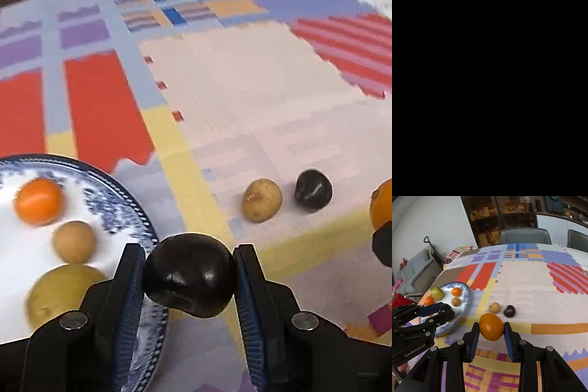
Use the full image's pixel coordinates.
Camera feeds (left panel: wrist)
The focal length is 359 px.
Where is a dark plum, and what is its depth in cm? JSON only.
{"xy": [190, 276], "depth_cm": 10.4}
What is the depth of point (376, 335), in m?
0.18
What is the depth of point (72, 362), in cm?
6.9
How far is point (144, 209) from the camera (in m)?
0.24
